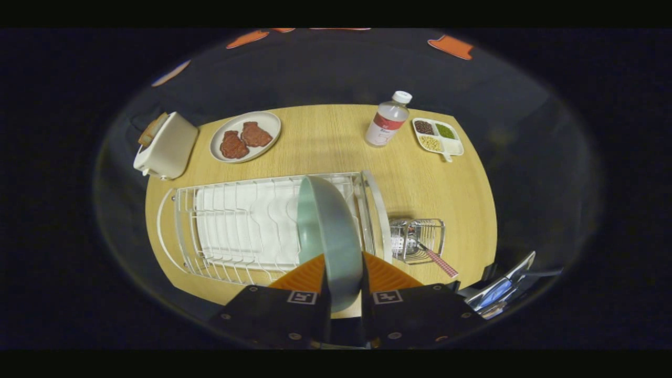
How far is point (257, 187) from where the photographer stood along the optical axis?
0.33m

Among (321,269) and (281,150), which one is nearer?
(321,269)

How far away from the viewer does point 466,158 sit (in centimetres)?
38.6

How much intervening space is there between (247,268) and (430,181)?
466 mm

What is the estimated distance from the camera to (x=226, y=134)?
0.35 meters

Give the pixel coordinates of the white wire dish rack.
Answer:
[236, 225]

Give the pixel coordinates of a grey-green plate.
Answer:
(329, 236)

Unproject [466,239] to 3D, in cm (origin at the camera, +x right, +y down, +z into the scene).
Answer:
(34.2, 10.4, 33.0)

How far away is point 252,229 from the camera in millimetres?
314

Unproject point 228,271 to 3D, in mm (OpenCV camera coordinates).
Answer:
(-242, 159, 286)

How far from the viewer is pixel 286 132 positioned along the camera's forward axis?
381 millimetres

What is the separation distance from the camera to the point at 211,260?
0.29m

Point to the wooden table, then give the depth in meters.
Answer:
(325, 142), 0.377 meters

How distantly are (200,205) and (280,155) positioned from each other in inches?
9.85

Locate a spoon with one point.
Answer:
(439, 261)

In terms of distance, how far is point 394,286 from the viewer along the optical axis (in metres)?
0.09

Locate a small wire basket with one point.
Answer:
(417, 239)

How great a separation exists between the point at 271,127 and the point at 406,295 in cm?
43.5

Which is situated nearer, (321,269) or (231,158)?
(321,269)

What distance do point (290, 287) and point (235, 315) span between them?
0.134 feet

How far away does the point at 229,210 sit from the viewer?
31.7 centimetres

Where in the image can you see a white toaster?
(167, 145)

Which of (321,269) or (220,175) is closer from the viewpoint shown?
(321,269)
